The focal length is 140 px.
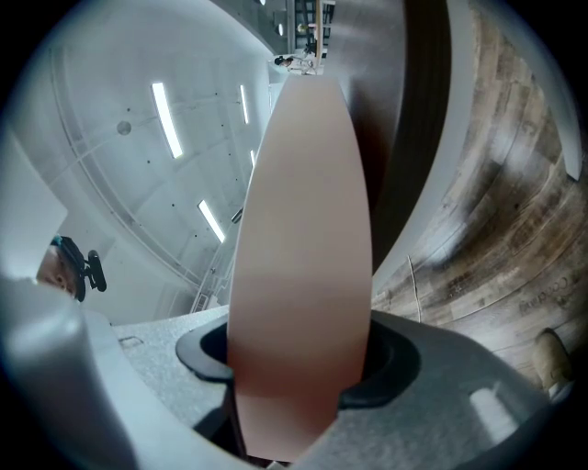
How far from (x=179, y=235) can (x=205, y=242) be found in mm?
1025

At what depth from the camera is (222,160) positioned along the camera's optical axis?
158.77 inches

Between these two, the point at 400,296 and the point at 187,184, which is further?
the point at 187,184

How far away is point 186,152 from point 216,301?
379.5 centimetres

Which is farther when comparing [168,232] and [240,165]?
[240,165]

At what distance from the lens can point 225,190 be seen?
452.3cm

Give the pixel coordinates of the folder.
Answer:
(299,248)

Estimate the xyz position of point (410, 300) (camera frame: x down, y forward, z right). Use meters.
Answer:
(0.484, 0.806, 0.869)

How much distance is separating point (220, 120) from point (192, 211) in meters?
3.11

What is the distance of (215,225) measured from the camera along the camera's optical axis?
2983mm

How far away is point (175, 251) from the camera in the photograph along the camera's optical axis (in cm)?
262.3

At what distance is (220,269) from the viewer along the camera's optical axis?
3766 millimetres

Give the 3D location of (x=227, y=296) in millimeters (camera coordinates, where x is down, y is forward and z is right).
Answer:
(1735, 3555, -1916)

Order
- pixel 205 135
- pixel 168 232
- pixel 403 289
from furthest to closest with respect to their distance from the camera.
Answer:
pixel 205 135
pixel 168 232
pixel 403 289

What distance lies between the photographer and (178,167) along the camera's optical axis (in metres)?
2.43

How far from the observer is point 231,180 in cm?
474.6

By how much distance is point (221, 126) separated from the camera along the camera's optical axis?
3510 millimetres

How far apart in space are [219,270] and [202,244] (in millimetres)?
901
